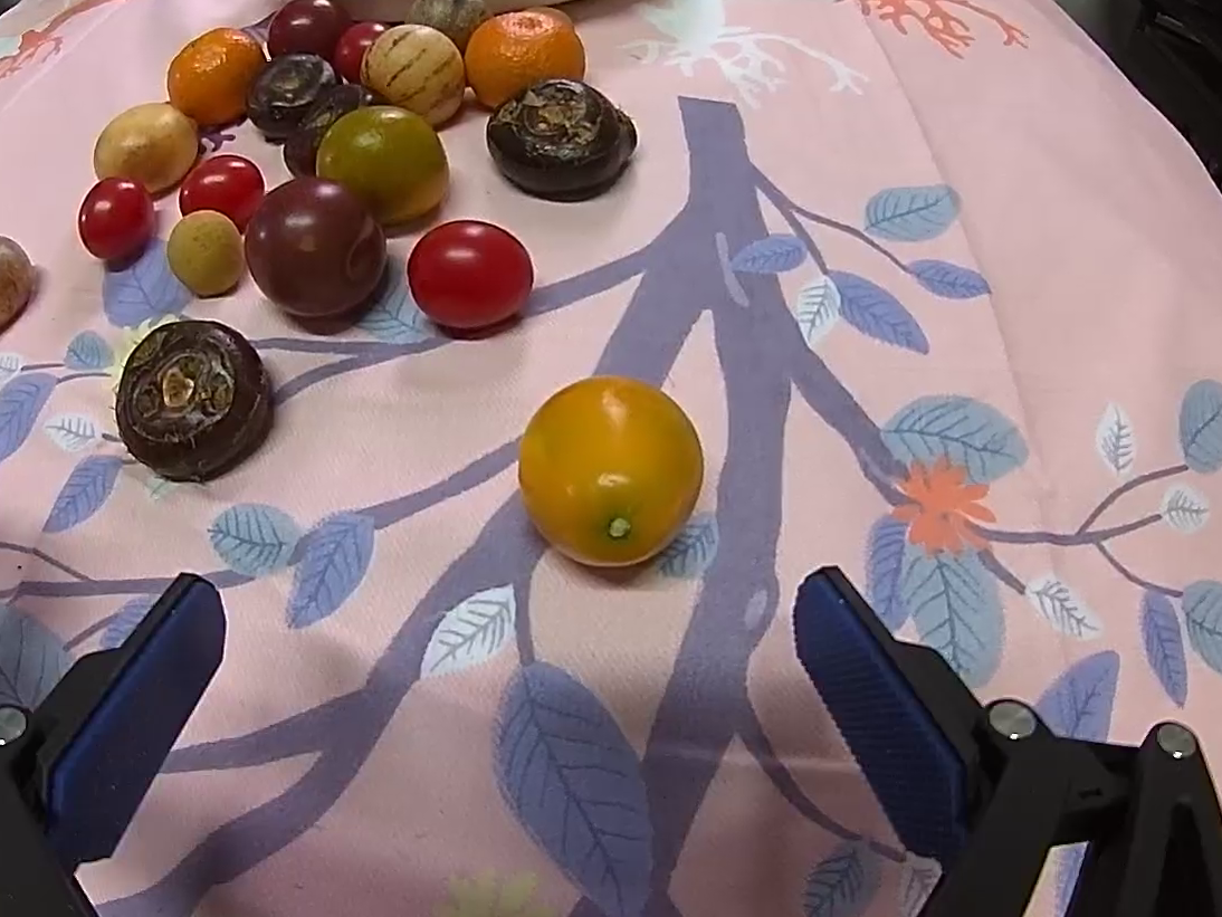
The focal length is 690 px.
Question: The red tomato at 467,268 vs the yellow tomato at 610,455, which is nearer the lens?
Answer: The yellow tomato.

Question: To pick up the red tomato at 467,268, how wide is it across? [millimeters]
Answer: That'd be about 32mm.

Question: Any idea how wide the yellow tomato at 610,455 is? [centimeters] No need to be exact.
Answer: I'd estimate 4cm.

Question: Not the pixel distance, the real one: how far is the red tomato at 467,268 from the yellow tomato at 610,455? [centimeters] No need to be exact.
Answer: Straight line: 7cm.

